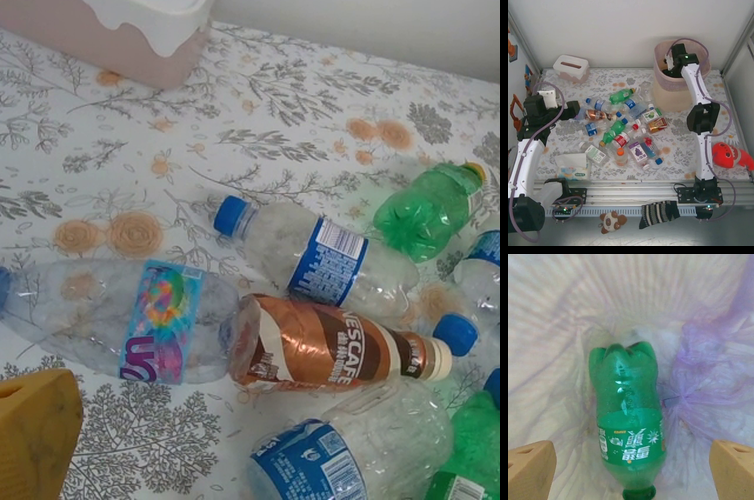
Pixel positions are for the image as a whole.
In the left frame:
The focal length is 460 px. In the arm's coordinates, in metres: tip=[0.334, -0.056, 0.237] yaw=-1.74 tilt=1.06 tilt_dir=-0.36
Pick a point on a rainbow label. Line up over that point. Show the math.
Rainbow label: pixel (162, 321)
Where the gripper would land: (185, 478)
Error right in the image ≈ -0.028 m
Error up in the image ≈ 0.077 m
Image right, in the arm's axes = (cos(yaw), sin(yaw)) = (cos(-1.74), sin(-1.74)) = (-0.168, -0.986)
Image up, in the arm's axes = (-sin(yaw), cos(yaw)) = (0.986, -0.168)
Move = error right × image right + error up × image up = -0.028 × (-0.168, -0.986) + 0.077 × (0.986, -0.168) = (0.081, 0.015) m
New position = tip + move = (0.334, -0.056) + (0.081, 0.015) = (0.415, -0.041) m
Length of the move = √(0.081² + 0.015²) = 0.082 m
Lined up to begin with (within 0.02 m)? 0.082 ≥ 0.02, so no
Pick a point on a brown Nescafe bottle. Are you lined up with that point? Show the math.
Brown Nescafe bottle: pixel (328, 347)
Where the gripper would land: (185, 478)
Error right in the image ≈ 0.073 m
Error up in the image ≈ 0.069 m
Image right, in the arm's axes = (cos(yaw), sin(yaw)) = (cos(-1.74), sin(-1.74)) = (-0.168, -0.986)
Image up, in the arm's axes = (-sin(yaw), cos(yaw)) = (0.986, -0.168)
Move = error right × image right + error up × image up = 0.073 × (-0.168, -0.986) + 0.069 × (0.986, -0.168) = (0.056, -0.084) m
New position = tip + move = (0.334, -0.056) + (0.056, -0.084) = (0.390, -0.140) m
Length of the move = √(0.056² + (-0.084)²) = 0.101 m
Lined up (within 0.02 m)? 0.101 ≥ 0.02, so no
